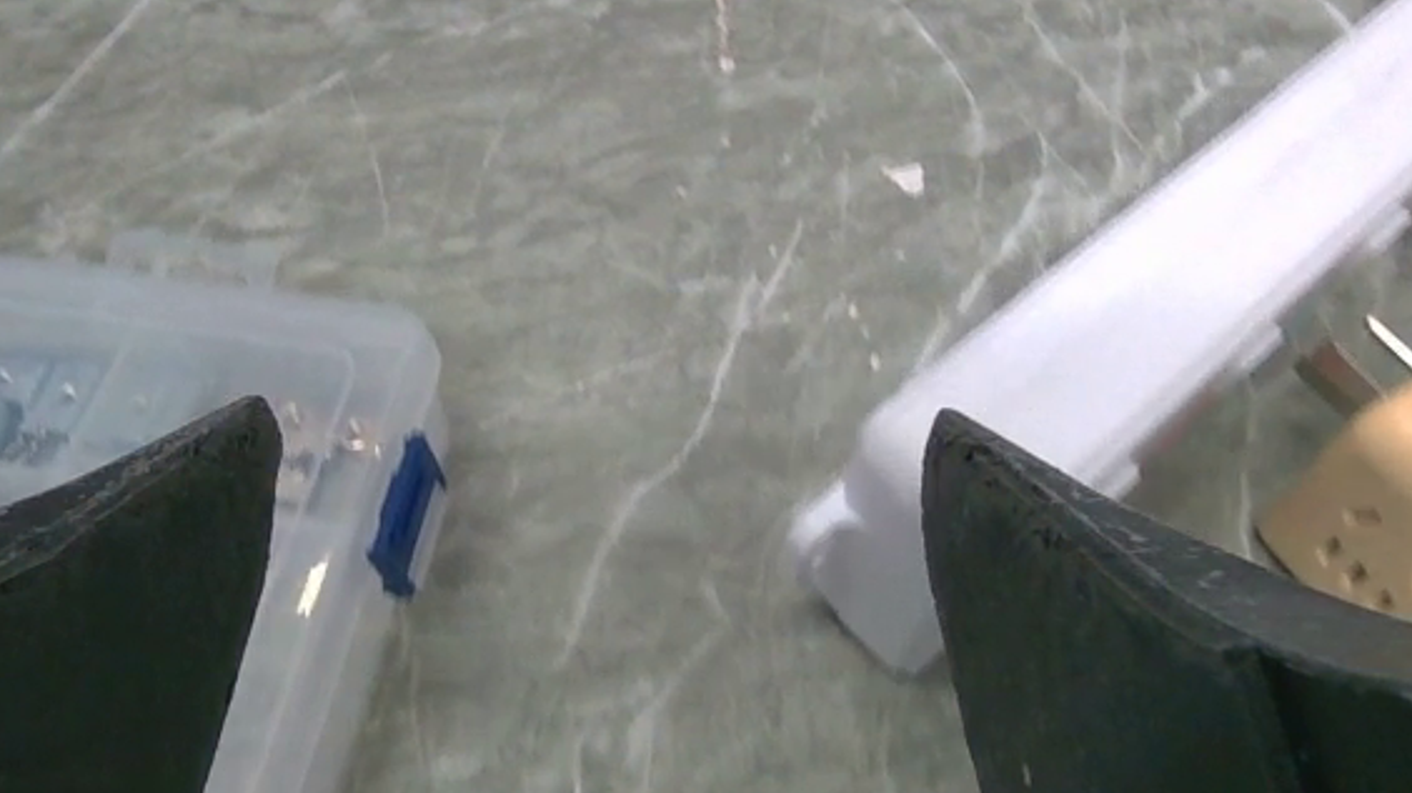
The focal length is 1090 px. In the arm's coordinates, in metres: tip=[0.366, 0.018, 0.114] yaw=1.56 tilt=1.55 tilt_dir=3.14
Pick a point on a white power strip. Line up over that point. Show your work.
White power strip: pixel (1142, 323)
Going straight down, the gripper lands at: (643, 672)
Error right in the picture ≈ 0.088 m
Error up in the picture ≈ 0.030 m
Picture right, in the arm's axes = (cos(yaw), sin(yaw)) = (cos(1.56), sin(1.56)) = (0.011, 1.000)
Picture up, in the arm's axes = (-sin(yaw), cos(yaw)) = (-1.000, 0.011)
Move = error right · picture right + error up · picture up = 0.088 · (0.011, 1.000) + 0.030 · (-1.000, 0.011) = (-0.029, 0.088) m
Goal = tip + move = (0.366, 0.018) + (-0.029, 0.088) = (0.337, 0.106) m
Length of the move = √((-0.029)² + 0.088²) = 0.093 m
Already lined up (within 0.02 m)? 0.093 ≥ 0.02, so no
